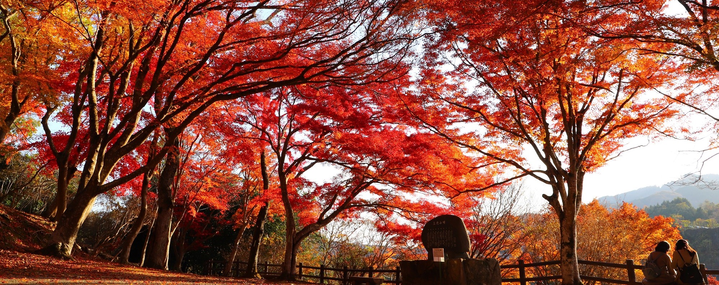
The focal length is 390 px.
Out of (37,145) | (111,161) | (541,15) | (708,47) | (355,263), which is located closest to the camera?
(708,47)

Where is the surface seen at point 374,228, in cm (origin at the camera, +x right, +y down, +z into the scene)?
(74, 437, 1994)

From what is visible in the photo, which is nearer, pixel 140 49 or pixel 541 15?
pixel 541 15

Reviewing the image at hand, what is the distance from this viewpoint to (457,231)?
26.9ft

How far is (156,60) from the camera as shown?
11.2m

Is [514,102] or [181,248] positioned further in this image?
[181,248]

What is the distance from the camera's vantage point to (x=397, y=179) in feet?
36.6

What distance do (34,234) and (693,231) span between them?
49.9 metres

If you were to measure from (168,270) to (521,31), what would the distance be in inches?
487

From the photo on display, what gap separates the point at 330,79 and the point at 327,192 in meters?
4.34

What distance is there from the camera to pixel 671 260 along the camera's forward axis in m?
5.83

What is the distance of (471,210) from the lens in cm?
1469

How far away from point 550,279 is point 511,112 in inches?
155

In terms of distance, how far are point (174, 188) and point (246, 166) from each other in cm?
292

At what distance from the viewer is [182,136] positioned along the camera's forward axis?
1412 cm

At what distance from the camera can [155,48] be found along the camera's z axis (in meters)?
8.80

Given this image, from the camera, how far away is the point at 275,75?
32.4 feet

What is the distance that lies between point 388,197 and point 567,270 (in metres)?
5.44

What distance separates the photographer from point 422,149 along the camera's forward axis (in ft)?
35.9

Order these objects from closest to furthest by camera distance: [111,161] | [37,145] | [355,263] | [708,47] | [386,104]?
[708,47]
[111,161]
[386,104]
[37,145]
[355,263]

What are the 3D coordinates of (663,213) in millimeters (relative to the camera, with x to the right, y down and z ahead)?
(40960, 9544, 52812)

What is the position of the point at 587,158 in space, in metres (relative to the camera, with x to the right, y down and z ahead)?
(5.67, 0.40, 9.75)

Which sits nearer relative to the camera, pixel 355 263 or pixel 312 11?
pixel 312 11
